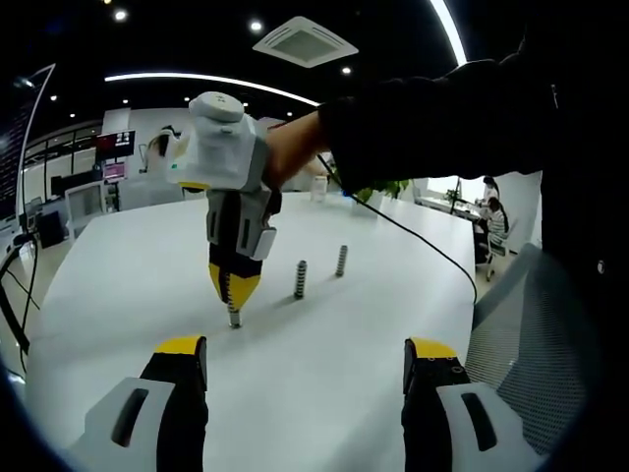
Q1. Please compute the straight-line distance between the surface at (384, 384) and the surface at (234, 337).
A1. approx 0.174 metres

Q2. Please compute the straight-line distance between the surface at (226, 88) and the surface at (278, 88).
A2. approx 1.508 metres

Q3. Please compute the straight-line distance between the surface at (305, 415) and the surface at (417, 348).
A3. approx 0.118 metres

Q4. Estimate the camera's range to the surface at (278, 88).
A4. 3.272 metres.

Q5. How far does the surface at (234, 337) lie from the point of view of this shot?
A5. Somewhere near 0.214 metres.

